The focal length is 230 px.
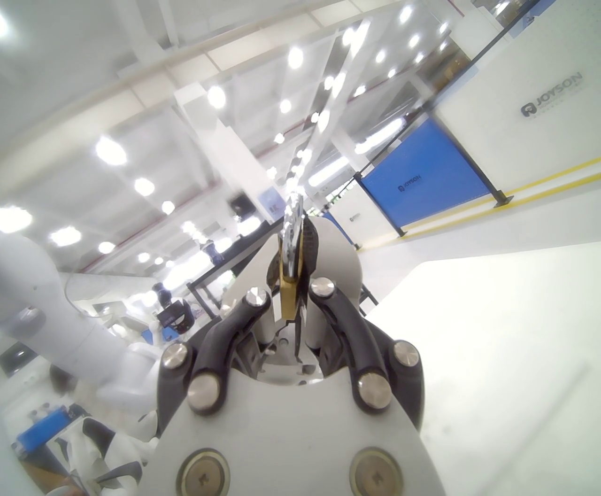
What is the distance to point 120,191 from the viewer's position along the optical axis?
3268 mm

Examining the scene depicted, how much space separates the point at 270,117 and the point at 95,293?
4.708 metres

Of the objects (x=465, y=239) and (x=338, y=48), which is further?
(x=338, y=48)

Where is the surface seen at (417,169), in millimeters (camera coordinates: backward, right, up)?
(-2625, 1430, 810)

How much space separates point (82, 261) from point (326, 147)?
5596 millimetres

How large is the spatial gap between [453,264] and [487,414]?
1.340 feet

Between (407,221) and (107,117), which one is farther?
(407,221)

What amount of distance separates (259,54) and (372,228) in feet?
9.883

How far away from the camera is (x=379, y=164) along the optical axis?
3.047 m

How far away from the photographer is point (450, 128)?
2015 mm

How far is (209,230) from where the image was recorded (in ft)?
18.333

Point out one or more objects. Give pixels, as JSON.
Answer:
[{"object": "brass padlock", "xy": [288, 292]}]

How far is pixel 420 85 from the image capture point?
4861mm

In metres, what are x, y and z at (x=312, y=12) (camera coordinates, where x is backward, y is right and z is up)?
(-2.649, 0.210, 2.792)

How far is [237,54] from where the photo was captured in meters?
2.372

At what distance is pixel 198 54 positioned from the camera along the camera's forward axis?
2.304m

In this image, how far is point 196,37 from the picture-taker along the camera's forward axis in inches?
92.67

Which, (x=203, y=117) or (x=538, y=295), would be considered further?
(x=203, y=117)
